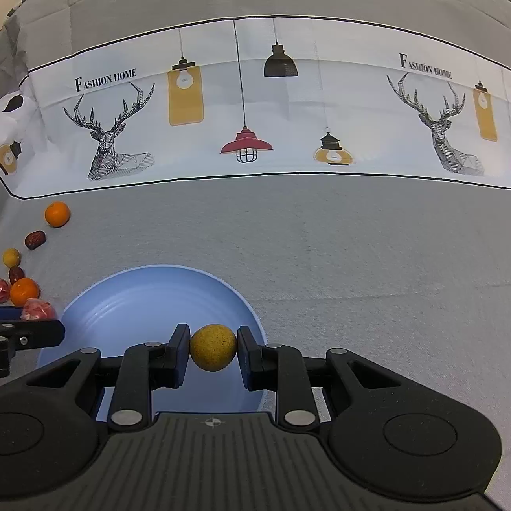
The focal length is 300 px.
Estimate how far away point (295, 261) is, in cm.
29.3
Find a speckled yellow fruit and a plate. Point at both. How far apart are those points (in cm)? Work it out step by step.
Speckled yellow fruit: pixel (213, 343), depth ≈ 12.9 cm
Plate: pixel (136, 306), depth ≈ 27.4 cm
Difference in the image plane ≈ 7.3 cm
Depth difference = 27.4 − 12.9 = 14.5 cm
Distance = √(difference in the image plane² + depth difference²) = √(7.3² + 14.5²) = 16.2 cm
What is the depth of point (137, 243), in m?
0.34
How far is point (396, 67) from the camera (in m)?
0.36
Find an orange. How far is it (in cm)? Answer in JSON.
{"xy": [58, 213], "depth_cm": 37.7}
